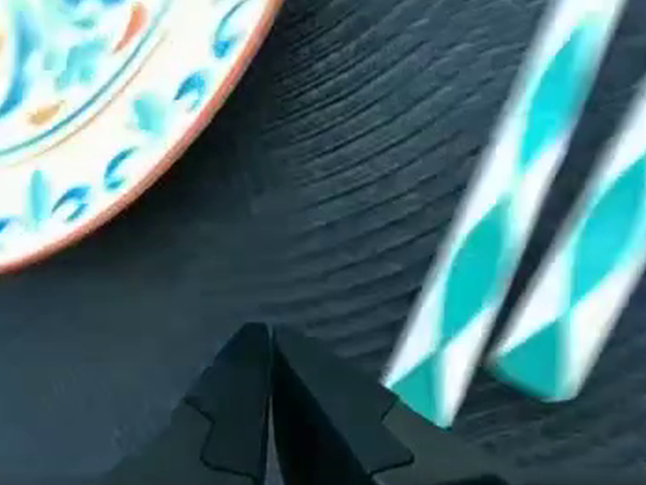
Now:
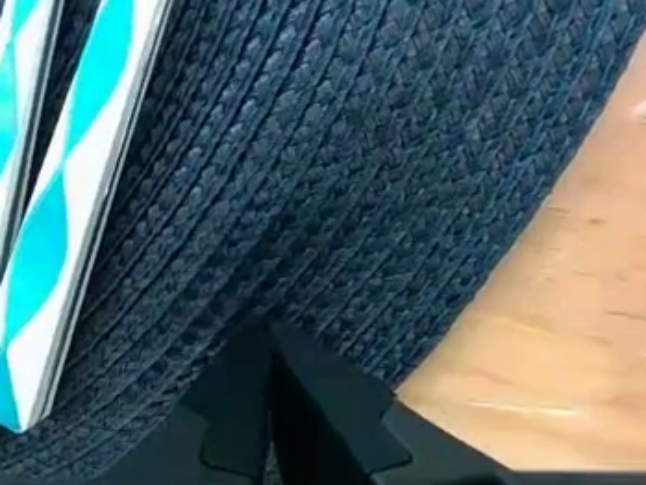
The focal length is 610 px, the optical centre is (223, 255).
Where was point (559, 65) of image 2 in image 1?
out of view
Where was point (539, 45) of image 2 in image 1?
out of view
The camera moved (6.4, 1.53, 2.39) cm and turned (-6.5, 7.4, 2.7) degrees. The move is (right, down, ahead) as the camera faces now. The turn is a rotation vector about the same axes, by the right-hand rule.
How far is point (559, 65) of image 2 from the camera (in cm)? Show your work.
In image 1: out of view, so can't triangulate
Estimated depth ≈ 9.1 cm
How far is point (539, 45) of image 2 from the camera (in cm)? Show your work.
In image 1: out of view, so can't triangulate
Estimated depth ≈ 9.1 cm
